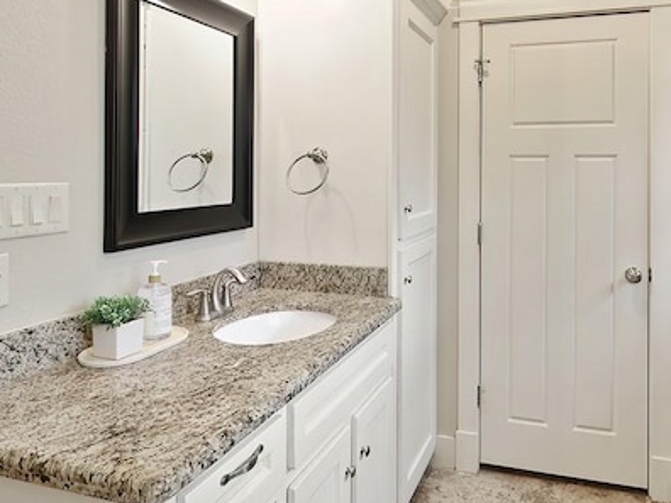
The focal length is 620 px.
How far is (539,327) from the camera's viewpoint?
262 centimetres

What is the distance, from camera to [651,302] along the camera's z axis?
2405 millimetres

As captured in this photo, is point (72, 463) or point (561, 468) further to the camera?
point (561, 468)

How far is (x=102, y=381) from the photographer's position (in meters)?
1.36

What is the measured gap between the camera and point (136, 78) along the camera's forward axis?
5.67 feet

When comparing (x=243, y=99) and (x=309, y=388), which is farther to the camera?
(x=243, y=99)

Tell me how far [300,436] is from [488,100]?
1831 millimetres

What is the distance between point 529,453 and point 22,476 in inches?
86.9

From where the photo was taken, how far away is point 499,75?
266 centimetres

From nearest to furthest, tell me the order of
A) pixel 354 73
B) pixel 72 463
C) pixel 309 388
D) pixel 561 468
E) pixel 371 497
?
pixel 72 463 < pixel 309 388 < pixel 371 497 < pixel 354 73 < pixel 561 468

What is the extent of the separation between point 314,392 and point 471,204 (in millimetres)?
1507

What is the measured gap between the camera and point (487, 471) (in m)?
2.73

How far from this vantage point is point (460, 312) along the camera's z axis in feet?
8.98

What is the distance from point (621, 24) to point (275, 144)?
1460 mm

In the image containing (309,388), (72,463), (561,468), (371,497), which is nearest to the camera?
(72,463)

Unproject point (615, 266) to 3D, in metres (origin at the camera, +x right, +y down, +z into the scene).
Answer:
(1.17, 0.06, 2.48)

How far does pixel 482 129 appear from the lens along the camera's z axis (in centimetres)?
269

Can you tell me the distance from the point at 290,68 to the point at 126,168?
0.85 m

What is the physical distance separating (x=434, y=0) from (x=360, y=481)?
6.10ft

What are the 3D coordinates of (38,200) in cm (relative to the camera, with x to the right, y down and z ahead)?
(-64, -11, 147)

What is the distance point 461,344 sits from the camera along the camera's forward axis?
8.98 ft

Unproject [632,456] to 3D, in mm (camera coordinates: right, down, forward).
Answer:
(1255, 866, 2463)

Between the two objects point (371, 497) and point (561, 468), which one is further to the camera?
point (561, 468)
